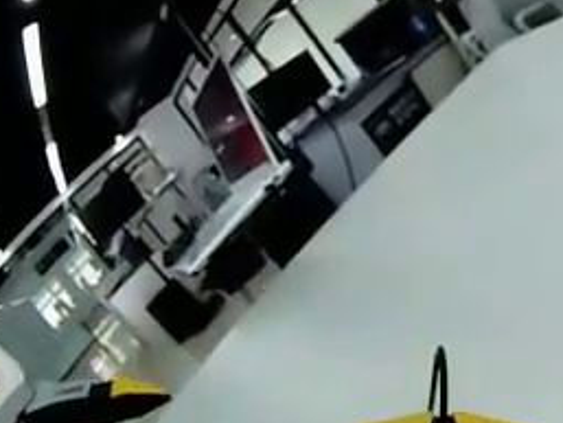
[request] The spot at [132, 397] closer than the spot at [485, 132]?
[reply] yes
[request] closer one? the spot at [66, 215] / the spot at [362, 110]
Reply in plain English.
[reply] The spot at [362, 110] is in front.
[request] Relative to the camera, is the spot at [281, 158] nearer than the spot at [474, 117]?
[reply] no
[request] From where this photo was taken, how far away is the spot at [529, 395] (centimeters)? Reply in plain English.
[reply] Estimated at 21.7 centimetres.
[request] What's the 3D distance the spot at [529, 395] to the spot at [132, 397] (centimeters)? Reply in plain English.
[reply] 27.1 centimetres
